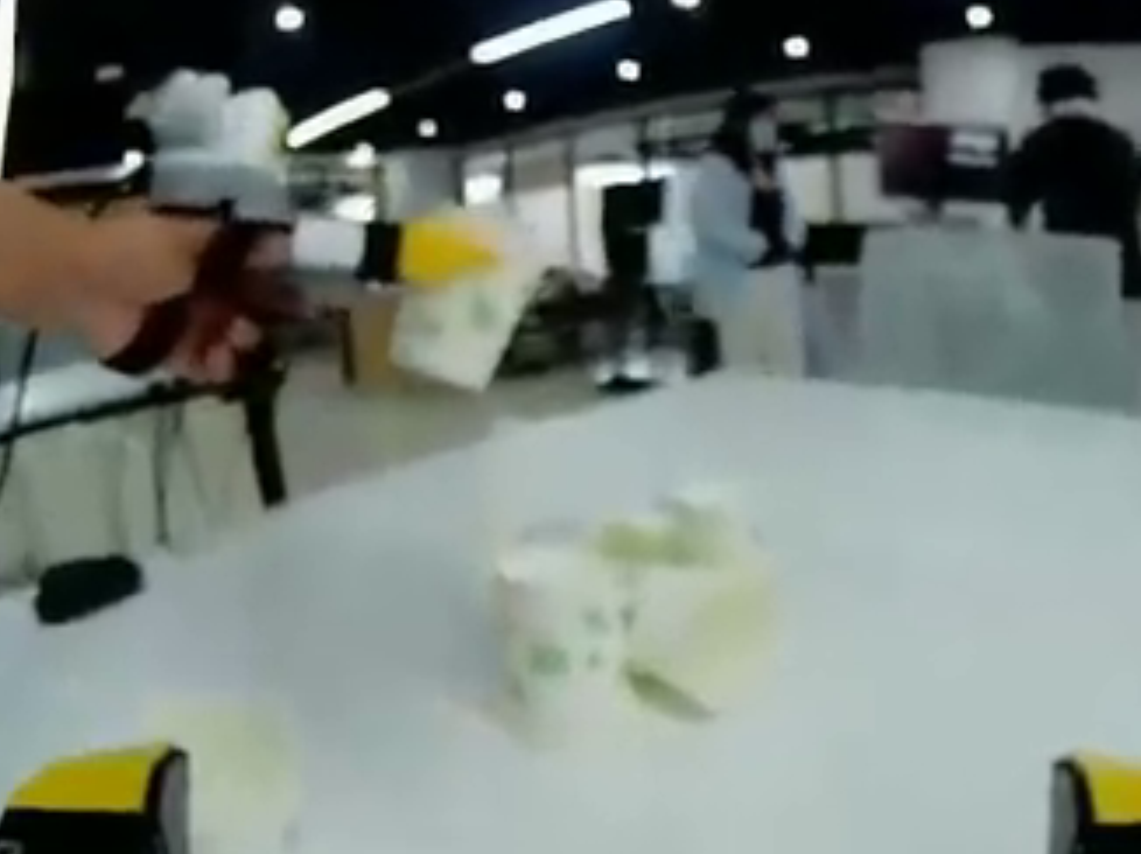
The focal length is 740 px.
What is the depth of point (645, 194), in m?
4.895
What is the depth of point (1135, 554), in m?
0.465
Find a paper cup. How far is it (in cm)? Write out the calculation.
Position in the image: (453, 330)
Endpoints: (430, 377), (503, 222)
Size in the image = sqrt((503 - 430)^2 + (377 - 222)^2) = 171 px
Real size ≈ 8.6 cm
Distance = focal length * real size / size in the image = 740 * 8.6 / 171 = 37.2 cm
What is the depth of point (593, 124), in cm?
527.8
